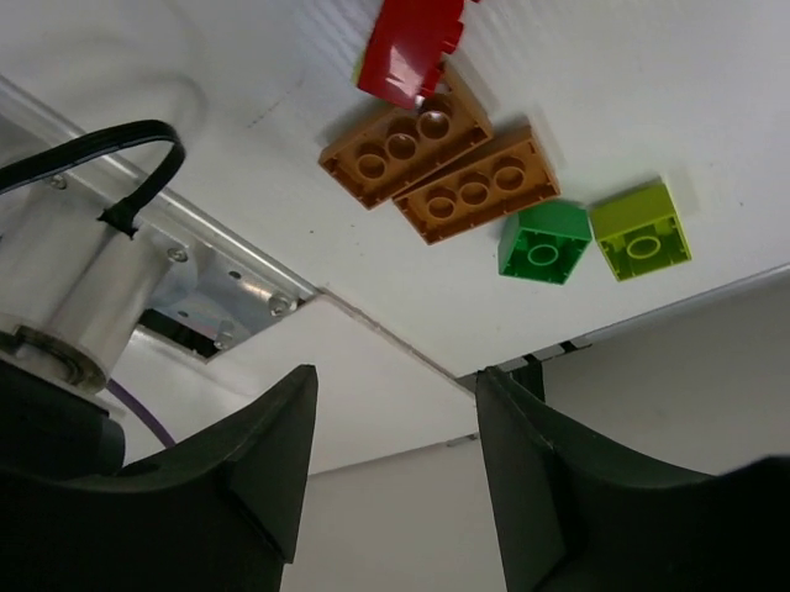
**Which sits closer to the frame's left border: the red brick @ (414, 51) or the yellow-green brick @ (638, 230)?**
the red brick

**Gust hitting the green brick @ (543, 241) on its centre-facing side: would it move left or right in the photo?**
right

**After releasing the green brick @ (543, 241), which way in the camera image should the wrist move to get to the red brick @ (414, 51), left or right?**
left

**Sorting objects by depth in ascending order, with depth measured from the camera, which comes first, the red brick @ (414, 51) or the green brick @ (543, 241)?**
the red brick

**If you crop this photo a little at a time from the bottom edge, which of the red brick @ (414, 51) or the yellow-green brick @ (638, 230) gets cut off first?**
the yellow-green brick

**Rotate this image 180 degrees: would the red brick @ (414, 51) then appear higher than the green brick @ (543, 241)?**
no

